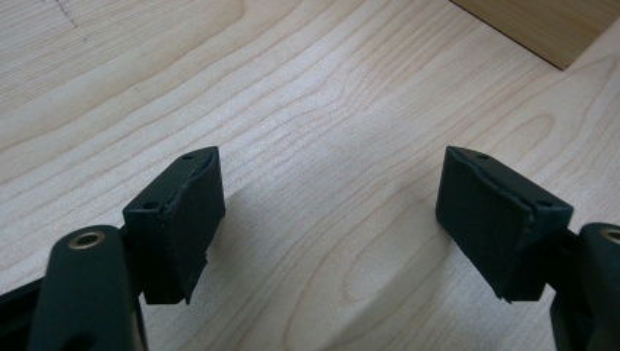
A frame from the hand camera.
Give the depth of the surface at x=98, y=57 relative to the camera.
13.1 cm
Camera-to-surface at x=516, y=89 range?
12.5 cm
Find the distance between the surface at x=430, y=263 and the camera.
9.6 cm
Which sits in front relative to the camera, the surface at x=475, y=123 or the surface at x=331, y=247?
the surface at x=331, y=247
